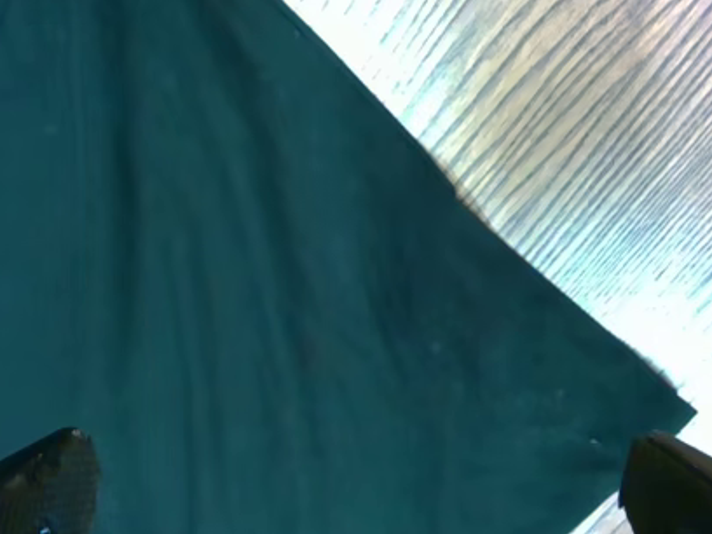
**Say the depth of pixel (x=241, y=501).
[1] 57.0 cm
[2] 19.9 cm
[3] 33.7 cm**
[3] 33.7 cm

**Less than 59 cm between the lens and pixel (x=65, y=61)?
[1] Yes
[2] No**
[1] Yes

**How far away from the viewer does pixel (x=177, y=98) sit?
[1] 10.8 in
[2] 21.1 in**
[1] 10.8 in

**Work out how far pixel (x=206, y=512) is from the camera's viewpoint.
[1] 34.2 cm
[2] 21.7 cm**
[1] 34.2 cm

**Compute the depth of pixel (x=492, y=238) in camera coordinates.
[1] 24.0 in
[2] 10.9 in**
[2] 10.9 in

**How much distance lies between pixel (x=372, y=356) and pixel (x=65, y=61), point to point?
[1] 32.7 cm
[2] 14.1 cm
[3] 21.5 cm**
[3] 21.5 cm

